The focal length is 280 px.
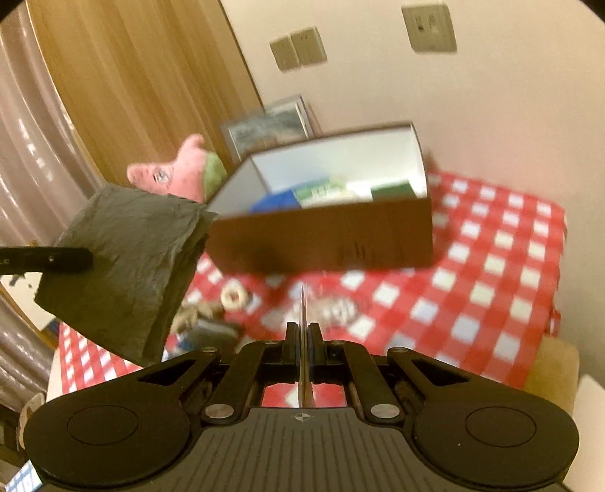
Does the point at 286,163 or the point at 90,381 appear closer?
the point at 90,381

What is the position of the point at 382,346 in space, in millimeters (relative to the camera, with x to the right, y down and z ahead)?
(90, 94, 296)

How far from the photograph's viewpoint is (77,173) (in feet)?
3.46

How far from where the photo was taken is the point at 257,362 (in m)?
0.08

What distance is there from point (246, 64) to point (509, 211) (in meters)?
0.78

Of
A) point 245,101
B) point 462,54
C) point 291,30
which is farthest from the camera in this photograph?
point 245,101

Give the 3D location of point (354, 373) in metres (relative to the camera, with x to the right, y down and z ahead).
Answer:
(0.015, 0.031, 0.073)

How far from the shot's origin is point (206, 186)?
61.5 cm

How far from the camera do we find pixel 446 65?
0.34 m

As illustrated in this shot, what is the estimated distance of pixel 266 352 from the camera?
0.09m

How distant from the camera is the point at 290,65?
0.58 metres

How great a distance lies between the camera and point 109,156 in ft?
1.76

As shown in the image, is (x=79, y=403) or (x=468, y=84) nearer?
(x=79, y=403)

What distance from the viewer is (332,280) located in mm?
392

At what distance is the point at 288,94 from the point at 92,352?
2.559 ft

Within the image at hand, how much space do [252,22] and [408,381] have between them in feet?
2.73

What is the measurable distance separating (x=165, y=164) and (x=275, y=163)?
0.31 m

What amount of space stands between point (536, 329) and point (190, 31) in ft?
3.10

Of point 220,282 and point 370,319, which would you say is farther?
point 220,282

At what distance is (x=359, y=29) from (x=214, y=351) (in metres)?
0.59

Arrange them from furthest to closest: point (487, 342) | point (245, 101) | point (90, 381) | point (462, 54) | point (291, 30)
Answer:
point (245, 101), point (291, 30), point (90, 381), point (462, 54), point (487, 342)

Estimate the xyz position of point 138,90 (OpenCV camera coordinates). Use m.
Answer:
(-0.405, -0.426, 0.518)

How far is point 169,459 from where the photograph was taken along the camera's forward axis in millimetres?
39
